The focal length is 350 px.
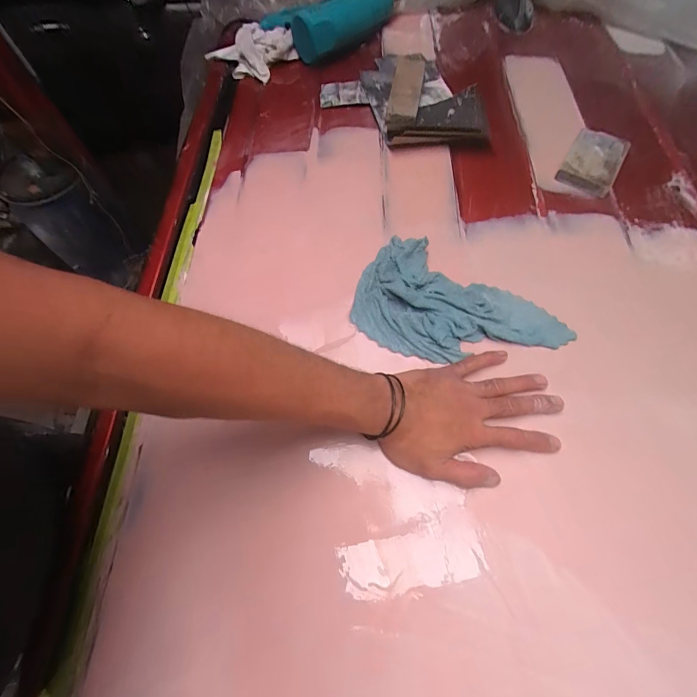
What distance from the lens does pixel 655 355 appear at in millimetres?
416

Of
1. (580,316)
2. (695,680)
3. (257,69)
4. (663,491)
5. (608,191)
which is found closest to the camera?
(695,680)

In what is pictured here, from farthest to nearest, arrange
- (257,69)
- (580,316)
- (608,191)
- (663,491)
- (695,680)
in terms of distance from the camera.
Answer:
1. (257,69)
2. (608,191)
3. (580,316)
4. (663,491)
5. (695,680)

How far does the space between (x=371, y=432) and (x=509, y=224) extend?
35.3cm

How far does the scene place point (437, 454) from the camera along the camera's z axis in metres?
0.34

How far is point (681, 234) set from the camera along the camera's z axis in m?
0.47

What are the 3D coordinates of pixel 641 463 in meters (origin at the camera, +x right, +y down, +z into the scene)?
(0.311, 0.123, 0.373)

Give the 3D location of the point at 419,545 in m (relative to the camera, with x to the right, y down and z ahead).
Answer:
(0.069, 0.194, 0.344)

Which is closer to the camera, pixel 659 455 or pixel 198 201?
pixel 659 455

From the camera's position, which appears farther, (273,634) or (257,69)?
(257,69)

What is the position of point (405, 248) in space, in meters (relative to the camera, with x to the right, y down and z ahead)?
(0.071, -0.124, 0.438)

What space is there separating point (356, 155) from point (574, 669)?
0.65 meters

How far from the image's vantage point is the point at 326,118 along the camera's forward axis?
595mm

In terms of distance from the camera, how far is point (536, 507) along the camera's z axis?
1.145 feet

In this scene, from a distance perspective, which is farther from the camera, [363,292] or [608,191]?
[608,191]

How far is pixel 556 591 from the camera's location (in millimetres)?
322

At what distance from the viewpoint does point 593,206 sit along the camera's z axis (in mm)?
486

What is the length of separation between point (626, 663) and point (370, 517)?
24.5cm

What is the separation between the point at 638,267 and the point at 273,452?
0.51 m

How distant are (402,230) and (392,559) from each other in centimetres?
38.7

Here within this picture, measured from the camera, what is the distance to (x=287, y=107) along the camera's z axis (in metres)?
0.60

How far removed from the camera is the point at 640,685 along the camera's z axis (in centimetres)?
29.6

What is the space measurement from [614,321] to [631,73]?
523 millimetres
